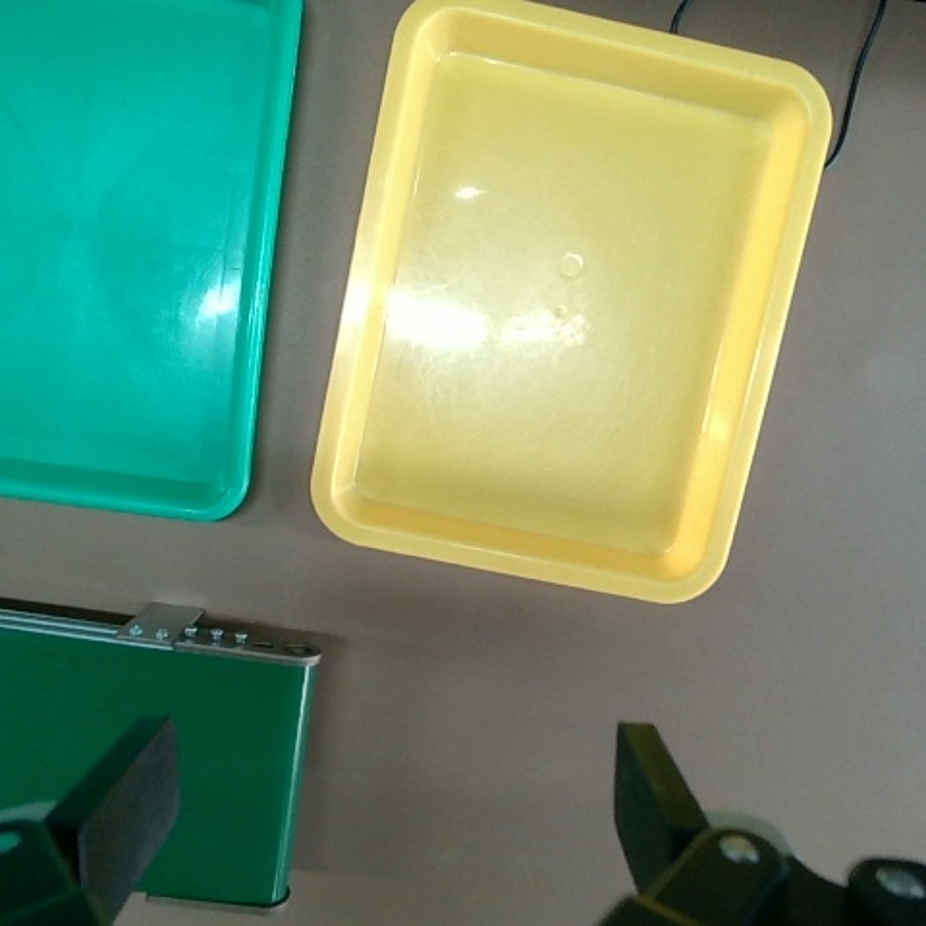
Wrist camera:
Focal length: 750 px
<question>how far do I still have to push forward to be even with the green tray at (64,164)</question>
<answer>32.1 centimetres</answer>
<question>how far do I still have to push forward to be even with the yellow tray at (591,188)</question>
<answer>32.8 centimetres</answer>
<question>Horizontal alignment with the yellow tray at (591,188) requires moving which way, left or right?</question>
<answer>right</answer>
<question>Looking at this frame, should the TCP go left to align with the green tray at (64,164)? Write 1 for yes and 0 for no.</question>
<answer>1</answer>
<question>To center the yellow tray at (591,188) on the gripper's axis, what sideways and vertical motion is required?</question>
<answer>right: 10.1 centimetres, up: 19.8 centimetres</answer>
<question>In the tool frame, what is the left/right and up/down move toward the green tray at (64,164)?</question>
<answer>left: 22.5 centimetres, up: 21.0 centimetres</answer>
